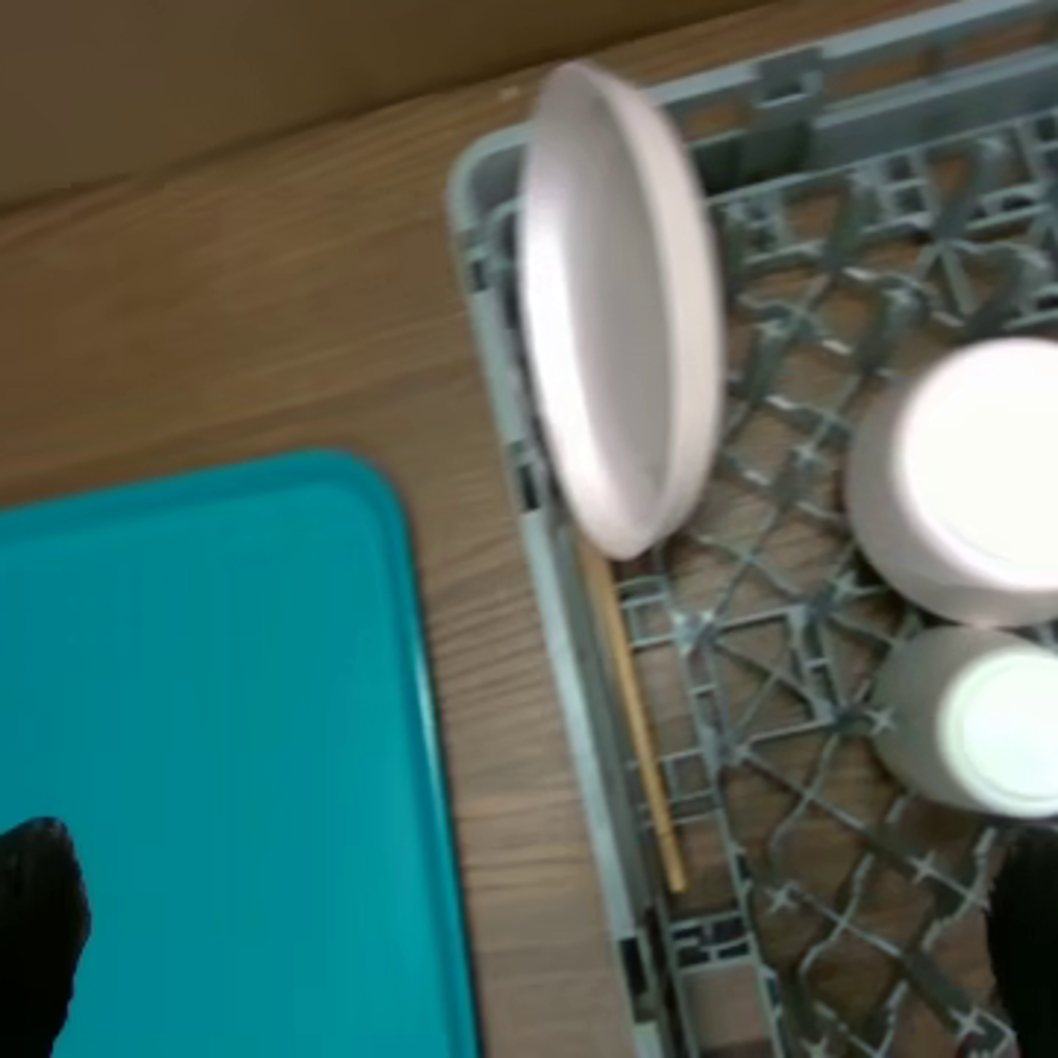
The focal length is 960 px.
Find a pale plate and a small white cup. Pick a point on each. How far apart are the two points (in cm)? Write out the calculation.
Pale plate: at (612, 295), depth ~ 37.7 cm
Small white cup: at (997, 730), depth ~ 32.3 cm
Gap across the image ~ 20.5 cm
Depth gap = 37.7 - 32.3 = 5.4 cm
Distance = sqrt(gap across the image**2 + depth gap**2) = sqrt(20.5**2 + 5.4**2) = 21.2 cm
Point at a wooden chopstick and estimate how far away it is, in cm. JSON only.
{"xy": [636, 721], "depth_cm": 41.9}
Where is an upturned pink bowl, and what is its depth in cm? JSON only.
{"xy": [1006, 480], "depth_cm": 35.8}
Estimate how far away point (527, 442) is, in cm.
38.5
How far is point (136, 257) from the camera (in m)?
0.542
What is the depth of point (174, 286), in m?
0.536
